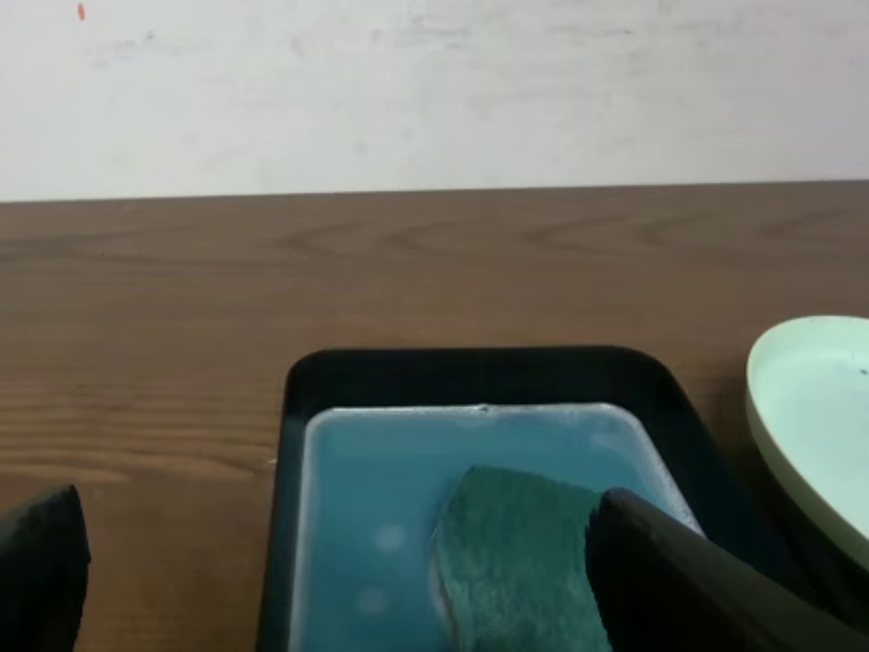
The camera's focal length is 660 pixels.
Projected onto the approach axis, the distance from the fingertips to the green sponge at (x=515, y=514) comes to 126 mm.
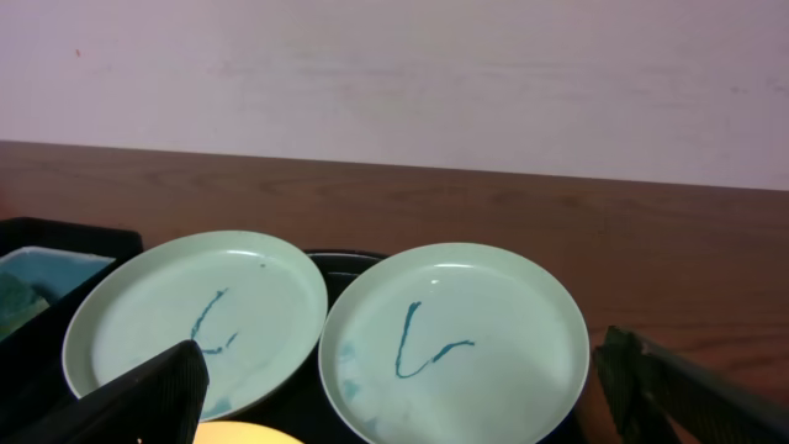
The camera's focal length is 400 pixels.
Projected onto the approach axis, the distance from the fingertips to the green sponge at (x=22, y=304) comes to 196 mm.
